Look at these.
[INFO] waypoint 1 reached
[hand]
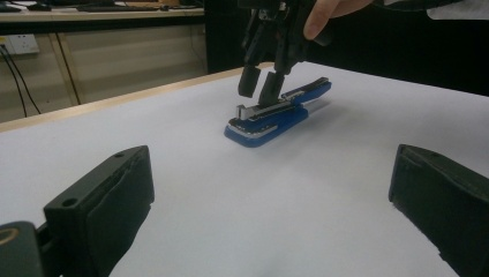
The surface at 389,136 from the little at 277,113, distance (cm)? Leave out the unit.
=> 15.5
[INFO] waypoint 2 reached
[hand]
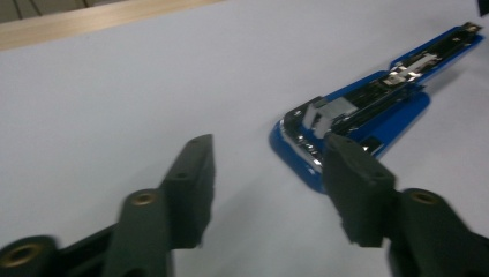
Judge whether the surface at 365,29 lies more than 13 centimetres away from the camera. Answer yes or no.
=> yes
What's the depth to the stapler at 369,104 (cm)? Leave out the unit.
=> 15.1
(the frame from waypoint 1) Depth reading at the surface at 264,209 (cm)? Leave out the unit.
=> 21.8
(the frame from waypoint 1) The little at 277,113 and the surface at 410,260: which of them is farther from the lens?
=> little at 277,113
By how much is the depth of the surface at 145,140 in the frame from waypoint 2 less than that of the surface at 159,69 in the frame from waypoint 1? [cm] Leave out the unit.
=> 146.8
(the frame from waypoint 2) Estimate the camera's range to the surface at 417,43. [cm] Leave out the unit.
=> 27.5
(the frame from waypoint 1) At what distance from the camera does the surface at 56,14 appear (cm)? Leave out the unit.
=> 112.0
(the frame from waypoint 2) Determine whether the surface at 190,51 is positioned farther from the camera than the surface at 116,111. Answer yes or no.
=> yes
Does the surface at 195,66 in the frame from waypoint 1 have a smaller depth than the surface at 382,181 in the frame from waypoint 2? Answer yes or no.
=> no
